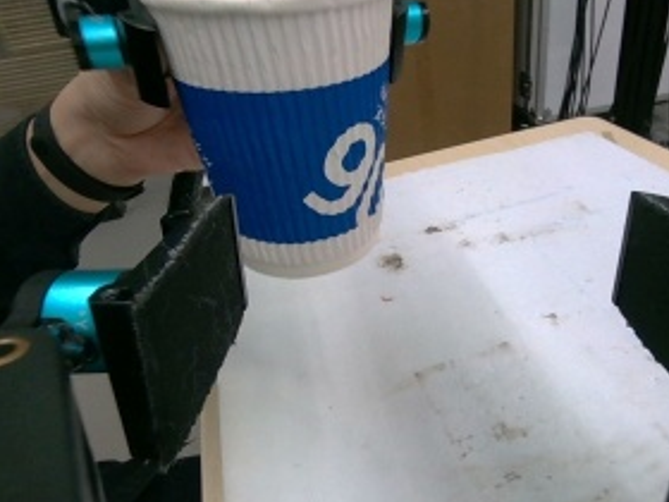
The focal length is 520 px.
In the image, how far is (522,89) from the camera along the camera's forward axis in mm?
2162

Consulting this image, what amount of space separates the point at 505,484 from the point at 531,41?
6.924ft

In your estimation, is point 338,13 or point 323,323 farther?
point 323,323

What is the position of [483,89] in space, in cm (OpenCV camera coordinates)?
(61.3, -66.2, 207.6)

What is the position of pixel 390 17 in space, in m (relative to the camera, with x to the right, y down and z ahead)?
(0.017, -0.070, 0.156)

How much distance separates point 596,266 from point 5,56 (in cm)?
263.0

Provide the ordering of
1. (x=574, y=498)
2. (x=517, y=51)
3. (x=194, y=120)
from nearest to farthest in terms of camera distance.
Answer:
1. (x=194, y=120)
2. (x=574, y=498)
3. (x=517, y=51)

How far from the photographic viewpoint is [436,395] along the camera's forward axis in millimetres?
350

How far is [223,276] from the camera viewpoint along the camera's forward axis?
0.322 ft

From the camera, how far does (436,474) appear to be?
300 millimetres

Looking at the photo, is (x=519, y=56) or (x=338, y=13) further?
(x=519, y=56)

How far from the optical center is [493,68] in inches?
80.36

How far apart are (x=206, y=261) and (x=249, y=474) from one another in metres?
0.274

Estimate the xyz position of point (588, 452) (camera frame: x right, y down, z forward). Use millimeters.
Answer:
(150, 120, 291)

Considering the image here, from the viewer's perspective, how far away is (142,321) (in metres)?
0.073

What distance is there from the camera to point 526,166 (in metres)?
0.619

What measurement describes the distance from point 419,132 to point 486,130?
30.8cm

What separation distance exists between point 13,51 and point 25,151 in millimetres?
2472

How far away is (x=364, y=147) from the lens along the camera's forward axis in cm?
16.3

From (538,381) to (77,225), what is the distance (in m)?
0.314

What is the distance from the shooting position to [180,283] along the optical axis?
83 millimetres

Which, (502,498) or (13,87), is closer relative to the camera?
(502,498)

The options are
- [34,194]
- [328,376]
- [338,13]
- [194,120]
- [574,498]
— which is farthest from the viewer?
[328,376]
